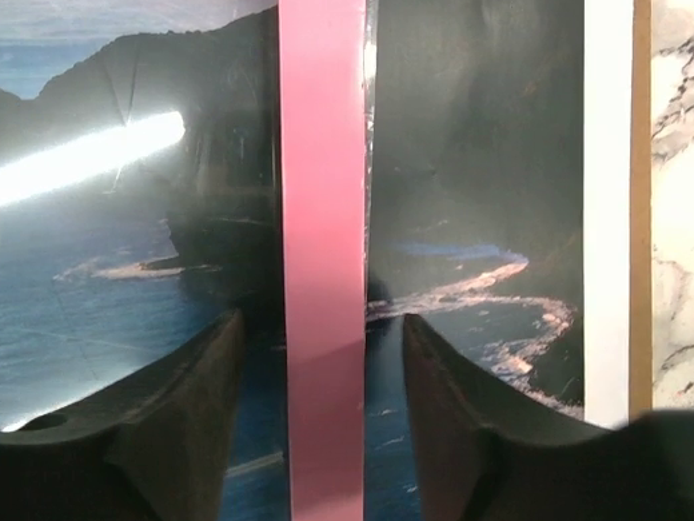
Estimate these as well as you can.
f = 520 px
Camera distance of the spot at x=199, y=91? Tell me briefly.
Roughly 14.0 cm from the viewpoint.
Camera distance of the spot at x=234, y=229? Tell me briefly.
Roughly 14.9 cm from the viewpoint.
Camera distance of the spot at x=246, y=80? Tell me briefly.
Roughly 14.2 cm from the viewpoint.
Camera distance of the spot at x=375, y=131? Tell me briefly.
Roughly 15.2 cm from the viewpoint.
